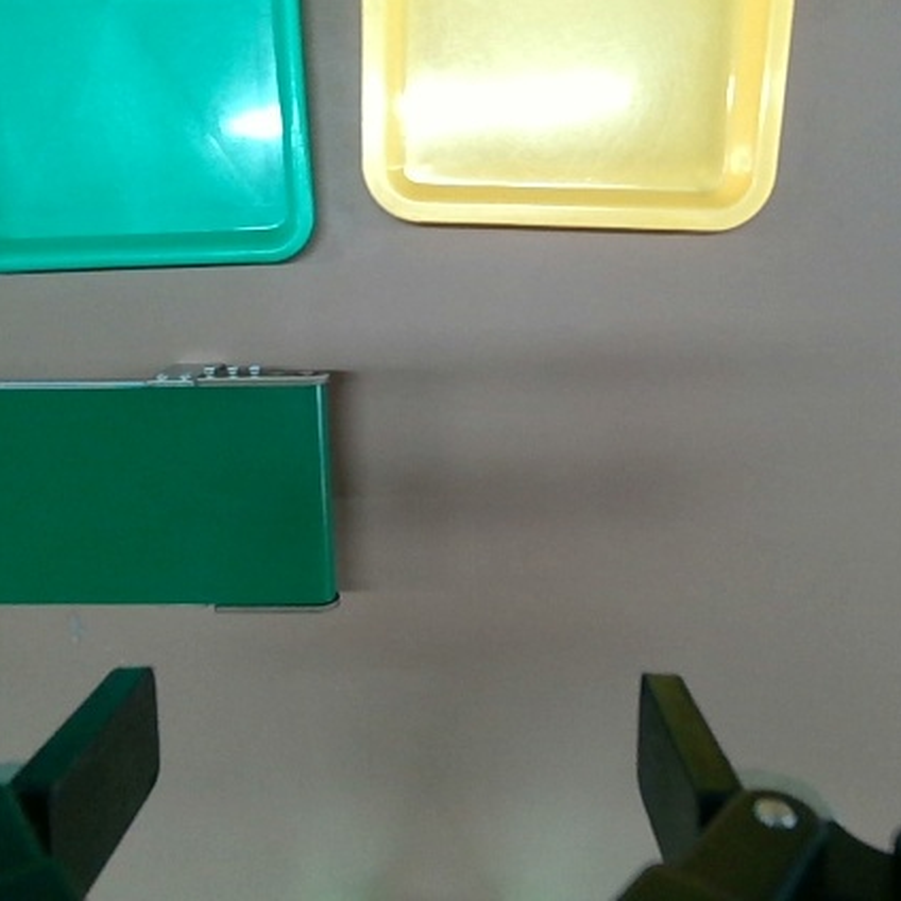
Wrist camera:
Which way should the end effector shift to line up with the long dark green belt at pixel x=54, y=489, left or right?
left
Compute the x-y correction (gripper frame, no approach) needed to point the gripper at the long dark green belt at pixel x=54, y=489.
left: 24.9 cm, down: 4.4 cm
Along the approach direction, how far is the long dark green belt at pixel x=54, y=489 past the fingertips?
around 36.6 cm
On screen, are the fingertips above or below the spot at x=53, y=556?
below
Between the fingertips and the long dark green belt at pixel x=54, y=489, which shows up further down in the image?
the fingertips
